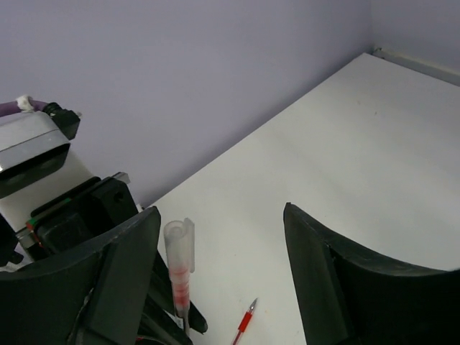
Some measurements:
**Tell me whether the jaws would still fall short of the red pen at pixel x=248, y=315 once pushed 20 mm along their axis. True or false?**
true

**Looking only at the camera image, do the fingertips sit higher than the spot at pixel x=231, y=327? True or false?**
True.

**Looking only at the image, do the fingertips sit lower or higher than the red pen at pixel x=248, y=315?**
The fingertips are higher in the image.

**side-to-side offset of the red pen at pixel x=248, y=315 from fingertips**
0.032 m to the right or so.

